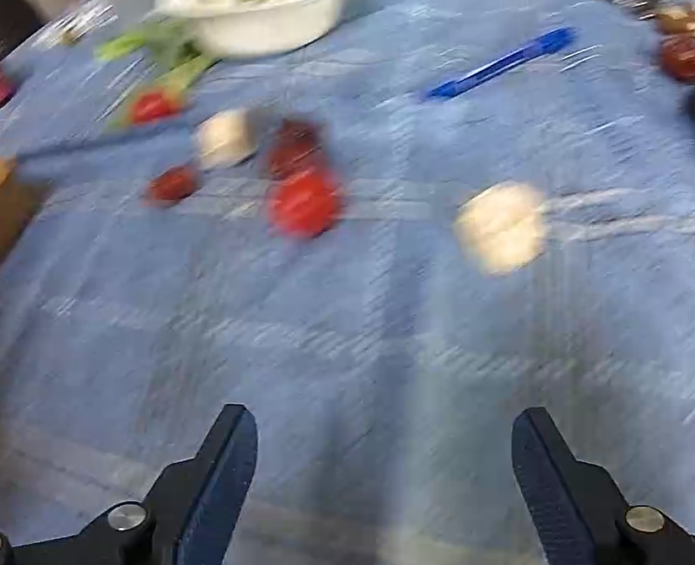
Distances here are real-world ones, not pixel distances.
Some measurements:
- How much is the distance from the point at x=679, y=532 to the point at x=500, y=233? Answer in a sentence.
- The direct distance between the point at x=679, y=532 and the point at x=500, y=233 works out to 14.2 cm.
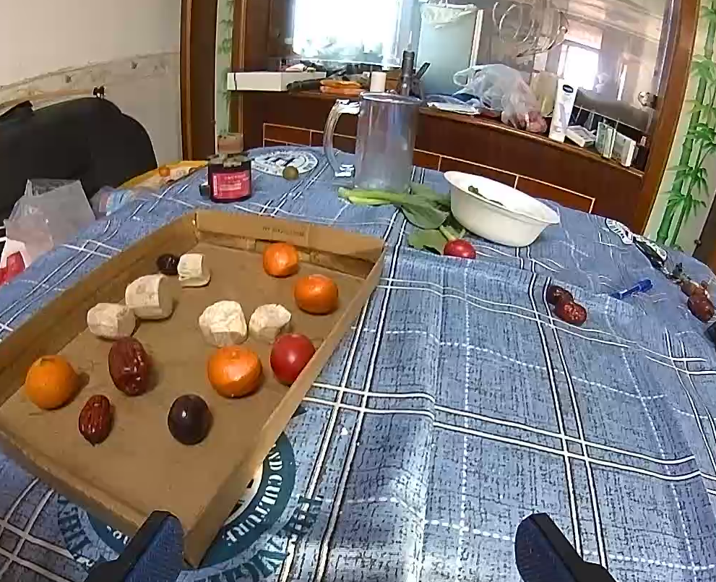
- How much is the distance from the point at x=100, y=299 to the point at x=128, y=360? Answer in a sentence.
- The direct distance between the point at x=100, y=299 and the point at x=128, y=360 works out to 11.8 cm.
